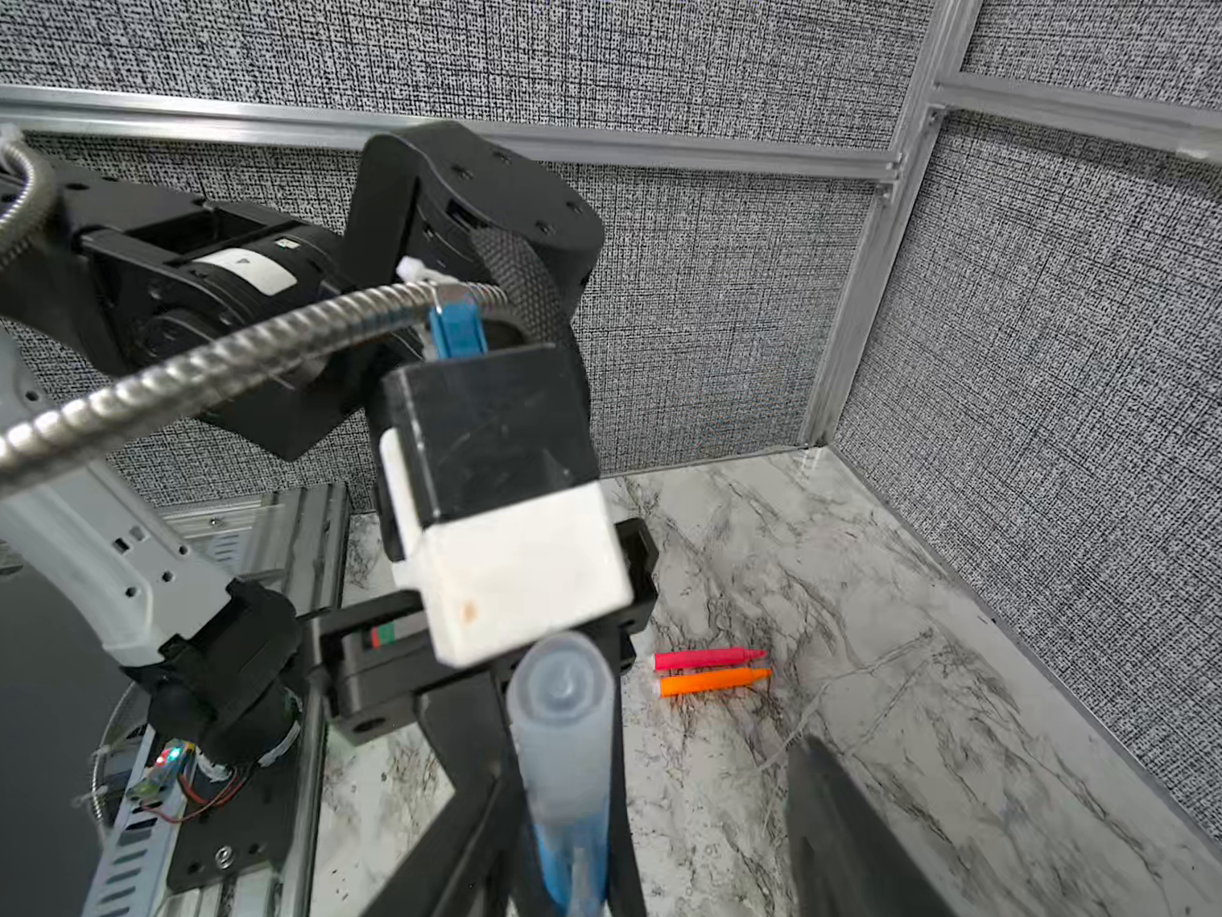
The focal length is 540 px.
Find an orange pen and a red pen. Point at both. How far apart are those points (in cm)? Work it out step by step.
Orange pen: at (675, 686), depth ≈ 51.8 cm
Red pen: at (724, 655), depth ≈ 55.0 cm
Difference across the image ≈ 5.3 cm
Depth difference = 55.0 − 51.8 = 3.2 cm
Distance = √(difference across the image² + depth difference²) = √(5.3² + 3.2²) = 6.2 cm
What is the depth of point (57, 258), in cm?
18.4
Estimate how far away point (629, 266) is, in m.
0.68
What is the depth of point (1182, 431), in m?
0.50
